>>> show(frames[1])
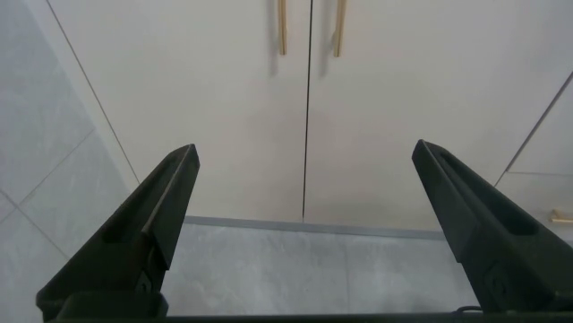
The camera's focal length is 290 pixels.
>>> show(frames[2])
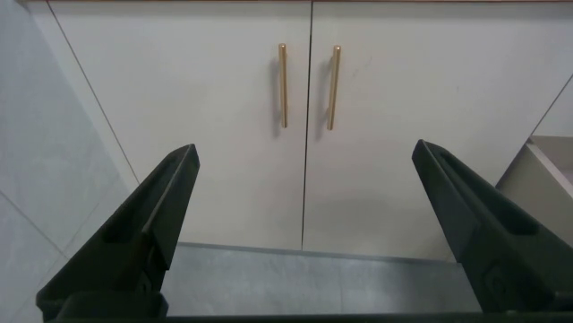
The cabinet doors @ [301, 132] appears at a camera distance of 20.1 in.
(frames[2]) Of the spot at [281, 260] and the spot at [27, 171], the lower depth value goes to the spot at [27, 171].
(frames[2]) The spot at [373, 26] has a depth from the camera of 14.9 in.
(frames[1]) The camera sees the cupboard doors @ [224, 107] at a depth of 19.5 in.
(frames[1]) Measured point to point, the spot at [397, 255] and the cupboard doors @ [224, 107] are 22.3 in apart.
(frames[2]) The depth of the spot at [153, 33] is 16.2 in.
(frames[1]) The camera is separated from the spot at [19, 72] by 16.1 in.
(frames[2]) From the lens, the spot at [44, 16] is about 16.3 in away.
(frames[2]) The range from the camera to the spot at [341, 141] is 20.4 in.
